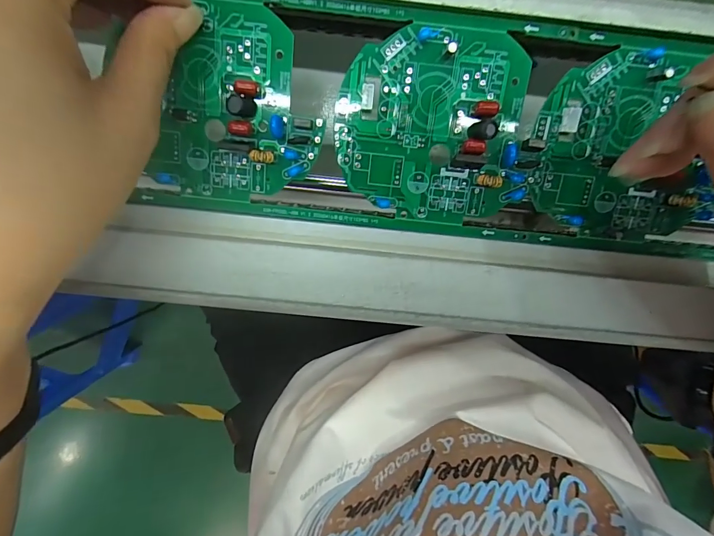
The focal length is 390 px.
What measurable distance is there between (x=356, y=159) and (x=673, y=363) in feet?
0.80

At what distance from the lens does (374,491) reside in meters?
0.22

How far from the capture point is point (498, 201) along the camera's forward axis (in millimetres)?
189

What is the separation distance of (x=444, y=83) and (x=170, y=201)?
14.1 cm

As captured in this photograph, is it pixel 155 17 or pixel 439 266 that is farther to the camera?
pixel 439 266

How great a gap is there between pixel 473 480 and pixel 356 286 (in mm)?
114

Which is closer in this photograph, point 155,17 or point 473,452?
point 155,17

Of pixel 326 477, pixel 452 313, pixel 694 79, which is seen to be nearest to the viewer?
pixel 694 79

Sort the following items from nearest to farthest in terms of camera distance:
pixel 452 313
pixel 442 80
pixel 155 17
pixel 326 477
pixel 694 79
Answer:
pixel 694 79, pixel 155 17, pixel 442 80, pixel 452 313, pixel 326 477

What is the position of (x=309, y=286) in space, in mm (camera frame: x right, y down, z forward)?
(-23, 9, 192)

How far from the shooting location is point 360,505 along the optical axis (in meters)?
0.21

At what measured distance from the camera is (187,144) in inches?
7.19

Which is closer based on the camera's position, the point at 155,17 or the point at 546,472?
the point at 155,17

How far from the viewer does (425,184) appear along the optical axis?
7.37 inches

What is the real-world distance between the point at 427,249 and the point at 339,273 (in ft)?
0.15

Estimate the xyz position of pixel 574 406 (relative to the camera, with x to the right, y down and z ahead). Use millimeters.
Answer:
(148, 94, 264)

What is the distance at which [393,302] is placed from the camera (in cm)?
19.2

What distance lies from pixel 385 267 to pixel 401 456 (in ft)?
0.37

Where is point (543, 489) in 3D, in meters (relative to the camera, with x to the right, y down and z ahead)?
(0.096, 0.114, 0.199)

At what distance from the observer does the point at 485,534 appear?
174 mm

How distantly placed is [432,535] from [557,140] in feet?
0.62

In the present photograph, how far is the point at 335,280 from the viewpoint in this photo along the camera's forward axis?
0.630 feet

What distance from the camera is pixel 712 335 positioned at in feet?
0.62
